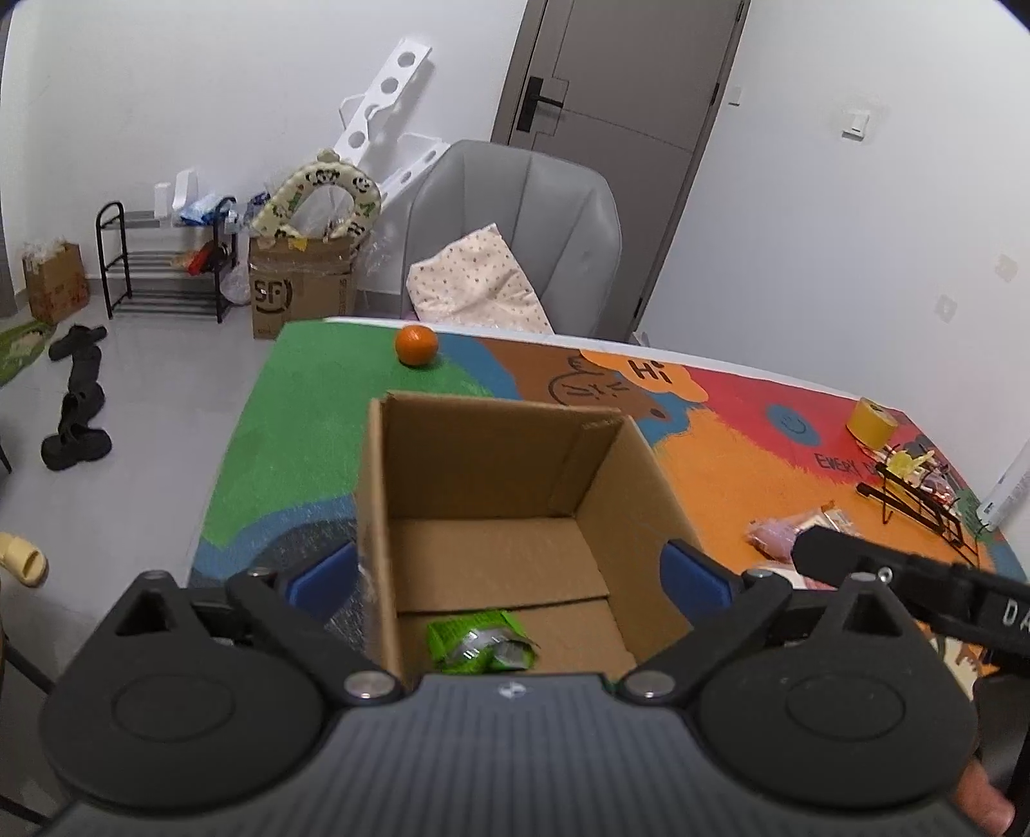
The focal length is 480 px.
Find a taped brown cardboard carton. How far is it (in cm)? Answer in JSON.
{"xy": [541, 512], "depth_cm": 33.3}
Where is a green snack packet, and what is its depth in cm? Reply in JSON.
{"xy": [488, 640], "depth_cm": 22.6}
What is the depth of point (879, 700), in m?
0.044
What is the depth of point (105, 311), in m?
1.555
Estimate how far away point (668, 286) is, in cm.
198.4
